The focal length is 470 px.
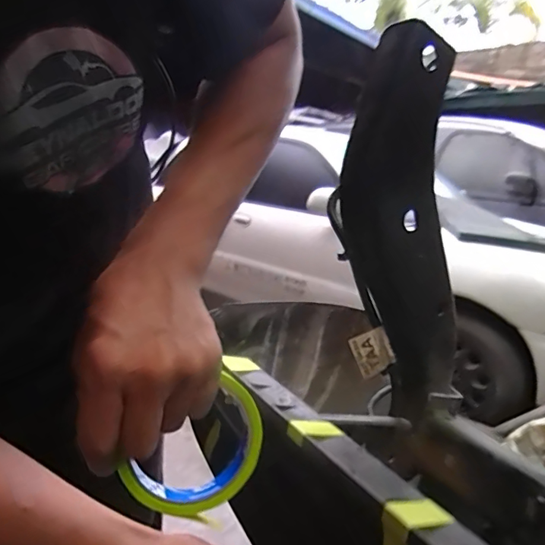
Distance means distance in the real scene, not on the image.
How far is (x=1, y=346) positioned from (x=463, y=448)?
421 mm

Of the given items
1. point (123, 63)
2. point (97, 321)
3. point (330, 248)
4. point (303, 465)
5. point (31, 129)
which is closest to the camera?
point (31, 129)

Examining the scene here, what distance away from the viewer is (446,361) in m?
0.476

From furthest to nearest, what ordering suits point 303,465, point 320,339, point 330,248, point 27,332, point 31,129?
point 330,248 > point 320,339 > point 27,332 > point 303,465 > point 31,129

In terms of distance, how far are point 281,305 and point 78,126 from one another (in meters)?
0.443

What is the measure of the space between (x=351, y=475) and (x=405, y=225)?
214mm

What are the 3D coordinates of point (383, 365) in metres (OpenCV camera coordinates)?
(0.106, 0.089, 0.447)

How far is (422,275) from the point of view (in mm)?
433

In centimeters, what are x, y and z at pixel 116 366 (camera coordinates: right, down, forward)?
(-8.2, 4.9, 24.6)

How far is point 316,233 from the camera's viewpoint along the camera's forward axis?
2.538 meters

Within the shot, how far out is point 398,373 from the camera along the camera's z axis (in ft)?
1.537

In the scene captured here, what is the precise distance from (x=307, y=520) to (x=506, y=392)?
187.9 centimetres

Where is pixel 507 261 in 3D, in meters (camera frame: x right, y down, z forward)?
(1.047, -0.049, 2.081)

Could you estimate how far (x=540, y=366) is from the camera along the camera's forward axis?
1.805m

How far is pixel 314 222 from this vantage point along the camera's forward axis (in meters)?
2.540

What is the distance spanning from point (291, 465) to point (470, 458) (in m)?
0.185

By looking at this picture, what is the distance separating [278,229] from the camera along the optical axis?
2618 millimetres

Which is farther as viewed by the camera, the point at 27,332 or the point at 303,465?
the point at 27,332

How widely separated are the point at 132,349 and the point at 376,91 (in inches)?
11.00

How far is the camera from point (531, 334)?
6.080ft

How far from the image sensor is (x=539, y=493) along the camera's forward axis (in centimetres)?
37.9

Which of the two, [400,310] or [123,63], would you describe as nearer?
[123,63]
